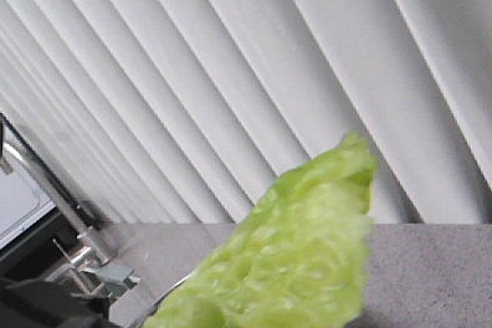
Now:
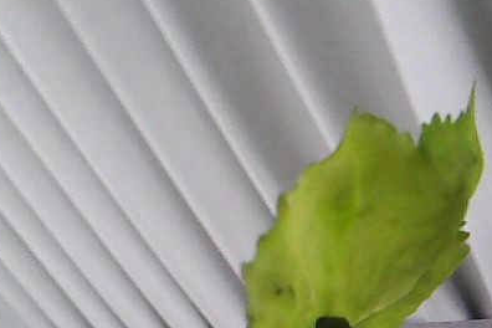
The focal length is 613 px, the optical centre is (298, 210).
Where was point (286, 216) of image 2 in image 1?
moved
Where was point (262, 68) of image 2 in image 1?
out of view
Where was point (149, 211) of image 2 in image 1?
[288, 88]
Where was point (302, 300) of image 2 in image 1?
moved
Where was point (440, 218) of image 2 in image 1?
moved
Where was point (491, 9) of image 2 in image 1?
out of view
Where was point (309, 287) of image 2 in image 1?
moved
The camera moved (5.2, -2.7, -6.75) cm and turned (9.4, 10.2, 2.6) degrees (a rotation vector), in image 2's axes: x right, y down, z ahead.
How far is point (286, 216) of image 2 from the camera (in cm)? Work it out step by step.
Match in image 1: it moved, so can't triangulate
Depth by eye ≈ 10.3 cm
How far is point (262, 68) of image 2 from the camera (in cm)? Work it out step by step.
Match in image 1: out of view, so can't triangulate
Depth by eye ≈ 65.2 cm
